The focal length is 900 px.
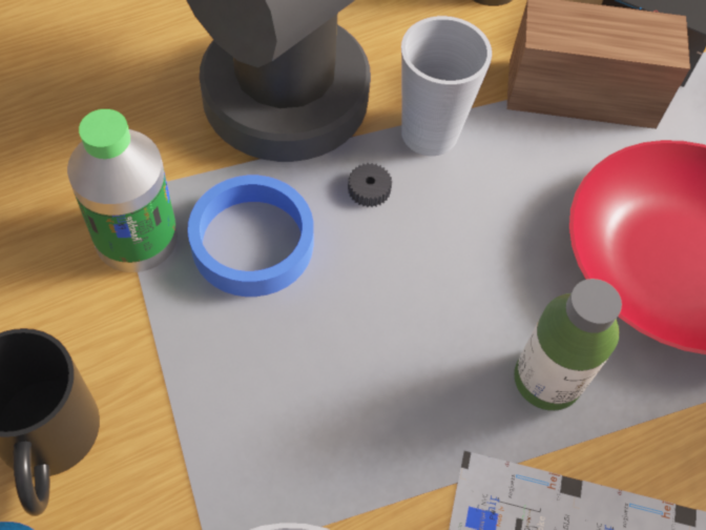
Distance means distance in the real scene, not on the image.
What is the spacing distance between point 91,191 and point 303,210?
0.525 ft

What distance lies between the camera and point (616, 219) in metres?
0.704

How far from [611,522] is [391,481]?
0.147m

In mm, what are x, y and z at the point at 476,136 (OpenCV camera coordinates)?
(102, -107, 746)

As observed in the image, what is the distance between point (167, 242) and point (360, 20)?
288 mm

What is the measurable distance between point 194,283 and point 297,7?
0.701 ft

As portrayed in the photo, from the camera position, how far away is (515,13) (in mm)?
820

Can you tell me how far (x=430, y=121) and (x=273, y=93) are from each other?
0.402ft

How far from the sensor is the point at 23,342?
563mm

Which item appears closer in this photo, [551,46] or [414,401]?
[414,401]

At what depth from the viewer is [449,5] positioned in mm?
820

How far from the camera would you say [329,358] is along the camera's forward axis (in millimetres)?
640

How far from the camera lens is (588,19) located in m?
0.716

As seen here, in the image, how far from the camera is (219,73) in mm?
721

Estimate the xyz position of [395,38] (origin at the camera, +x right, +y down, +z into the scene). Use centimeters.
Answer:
(3.8, -20.1, 79.7)

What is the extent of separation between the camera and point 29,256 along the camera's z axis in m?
0.670

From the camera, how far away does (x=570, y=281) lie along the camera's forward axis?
682 mm

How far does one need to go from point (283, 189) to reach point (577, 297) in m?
0.247

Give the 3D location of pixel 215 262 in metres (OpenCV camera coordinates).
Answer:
(-0.099, -0.002, 0.647)
